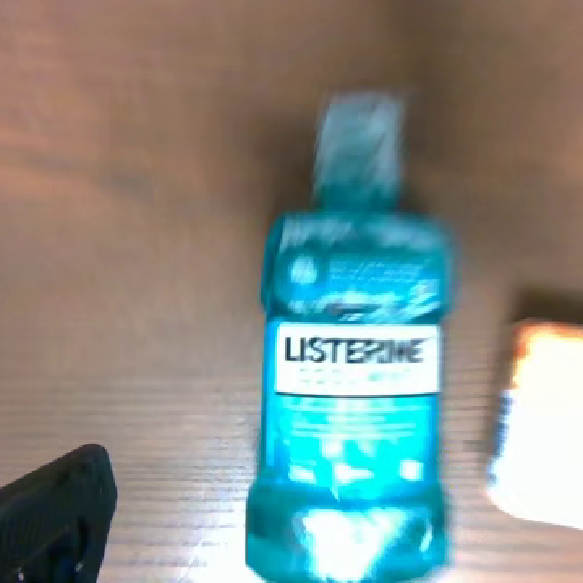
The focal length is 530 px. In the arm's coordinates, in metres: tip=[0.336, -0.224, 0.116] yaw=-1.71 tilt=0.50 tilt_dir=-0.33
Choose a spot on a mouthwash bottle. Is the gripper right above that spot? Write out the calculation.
Mouthwash bottle: pixel (345, 501)
Where the gripper would land: (334, 410)
Offset right in the image ≈ 0.004 m
Offset up in the image ≈ -0.027 m
Image right, in the arm's axes = (cos(yaw), sin(yaw)) = (cos(-1.71), sin(-1.71)) = (-0.139, -0.990)
Image up, in the arm's axes = (-sin(yaw), cos(yaw)) = (0.990, -0.139)
Move = offset right × image right + offset up × image up = 0.004 × (-0.139, -0.990) + (-0.027) × (0.990, -0.139) = (-0.027, 0.000) m
New position = tip + move = (0.336, -0.224) + (-0.027, 0.000) = (0.309, -0.224) m
Length of the move = √((-0.027)² + 0.000²) = 0.027 m
Lined up (within 0.02 m)? 0.027 ≥ 0.02, so no
